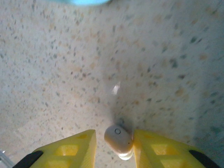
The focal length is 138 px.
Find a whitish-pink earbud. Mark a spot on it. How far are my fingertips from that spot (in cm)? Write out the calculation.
Where the fingertips would meet: pixel (114, 136), depth ~ 9.3 cm
Whitish-pink earbud: pixel (118, 138), depth ~ 9.2 cm
Forward = object depth - fingertip depth = 9.2 - 9.3 = -0.1 cm
Right of the fingertips ~ 0.3 cm
Down from the fingertips ~ 0.1 cm
Total distance = sqrt(forward**2 + right**2 + down**2) = sqrt((-0.1)**2 + 0.3**2 + 0.1**2) = 0.3 cm
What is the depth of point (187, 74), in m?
0.065
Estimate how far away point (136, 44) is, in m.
0.071
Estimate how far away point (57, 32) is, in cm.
9.4
